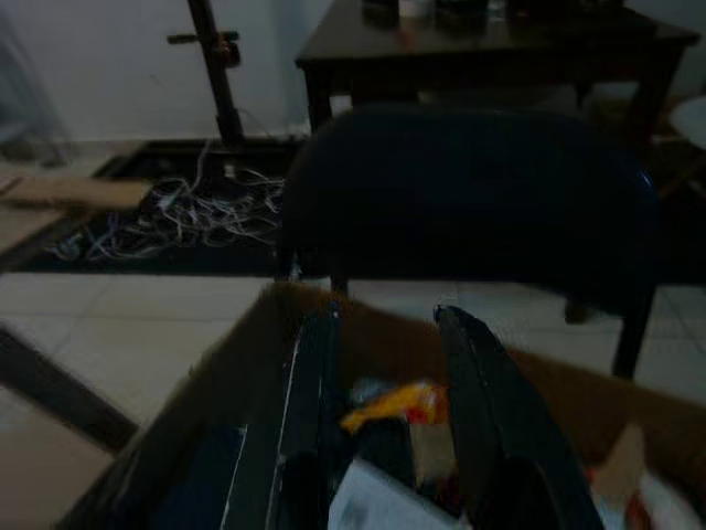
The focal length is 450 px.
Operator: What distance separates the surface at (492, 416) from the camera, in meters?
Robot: About 0.072 meters
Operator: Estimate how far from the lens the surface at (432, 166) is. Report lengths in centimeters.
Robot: About 48.3 centimeters
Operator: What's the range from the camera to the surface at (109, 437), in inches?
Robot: About 21.5 inches
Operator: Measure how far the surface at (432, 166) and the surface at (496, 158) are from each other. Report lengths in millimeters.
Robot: About 65 millimeters
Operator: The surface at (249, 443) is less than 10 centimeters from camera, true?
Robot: Yes
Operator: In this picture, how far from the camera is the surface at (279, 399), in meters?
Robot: About 0.077 meters
